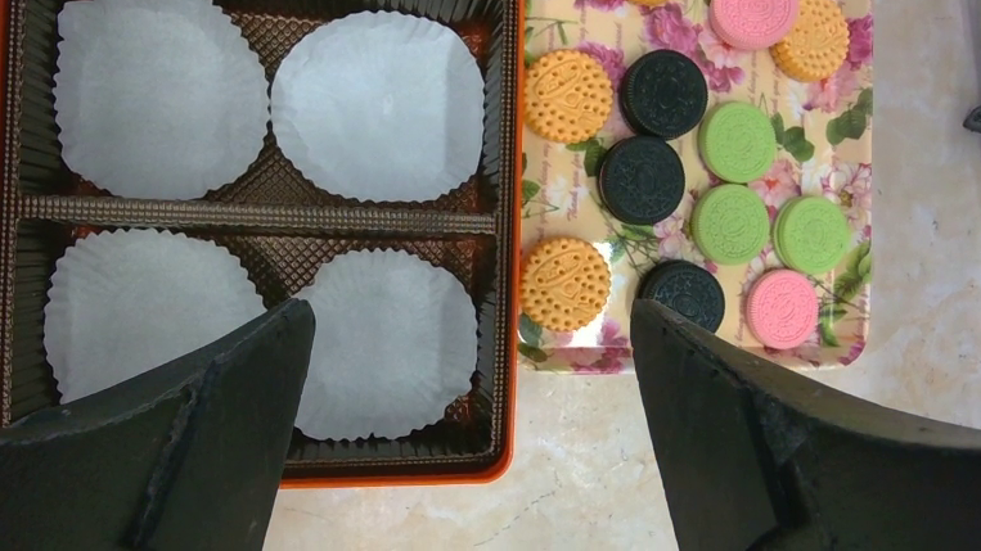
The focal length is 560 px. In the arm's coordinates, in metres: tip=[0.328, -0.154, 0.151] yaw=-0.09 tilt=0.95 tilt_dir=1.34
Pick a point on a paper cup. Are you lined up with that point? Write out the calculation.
Paper cup: at (158, 89)
Going straight down, the gripper lands at: (420, 300)
Error right in the picture ~ -0.123 m
Error up in the picture ~ 0.098 m
Picture right, in the arm's axes = (cos(yaw), sin(yaw)) = (cos(-0.09), sin(-0.09)) = (0.996, -0.090)
Picture up, in the arm's axes = (-sin(yaw), cos(yaw)) = (0.090, 0.996)
Move = error right * picture right + error up * picture up = -0.123 * (0.996, -0.090) + 0.098 * (0.090, 0.996) = (-0.114, 0.109) m
New position = tip + move = (0.328, -0.154) + (-0.114, 0.109) = (0.214, -0.045) m
Length of the move = sqrt((-0.114)**2 + 0.109**2) = 0.158 m
Lined up (within 0.02 m)? 0.158 >= 0.02, so no
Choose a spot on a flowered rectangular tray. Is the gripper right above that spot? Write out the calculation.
Flowered rectangular tray: at (579, 17)
Going straight down, the gripper lands at: (420, 300)
Error right in the picture ~ 0.083 m
Error up in the picture ~ 0.149 m
Picture right, in the arm's axes = (cos(yaw), sin(yaw)) = (cos(-0.09), sin(-0.09)) = (0.996, -0.090)
Picture up, in the arm's axes = (-sin(yaw), cos(yaw)) = (0.090, 0.996)
Move = error right * picture right + error up * picture up = 0.083 * (0.996, -0.090) + 0.149 * (0.090, 0.996) = (0.096, 0.141) m
New position = tip + move = (0.328, -0.154) + (0.096, 0.141) = (0.424, -0.013) m
Length of the move = sqrt(0.096**2 + 0.141**2) = 0.171 m
Lined up (within 0.02 m)? 0.171 >= 0.02, so no
